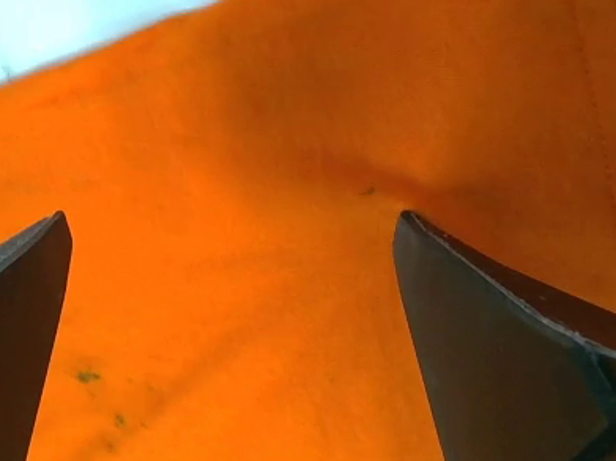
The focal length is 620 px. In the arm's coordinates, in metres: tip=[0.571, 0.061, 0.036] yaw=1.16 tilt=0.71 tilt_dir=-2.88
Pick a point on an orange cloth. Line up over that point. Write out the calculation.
Orange cloth: pixel (517, 66)
Spot straight below the gripper: (268, 200)
Error right in the image ≈ 0.057 m
Error up in the image ≈ 0.042 m
Image right, in the arm's axes = (cos(yaw), sin(yaw)) = (cos(1.16), sin(1.16)) = (0.399, 0.917)
Image up, in the arm's axes = (-sin(yaw), cos(yaw)) = (-0.917, 0.399)
Move = error right · image right + error up · image up = 0.057 · (0.399, 0.917) + 0.042 · (-0.917, 0.399) = (-0.016, 0.069) m
New position = tip + move = (0.571, 0.061) + (-0.016, 0.069) = (0.555, 0.130) m
Length of the move = √((-0.016)² + 0.069²) = 0.071 m
Lined up already (within 0.02 m)? 0.071 ≥ 0.02, so no
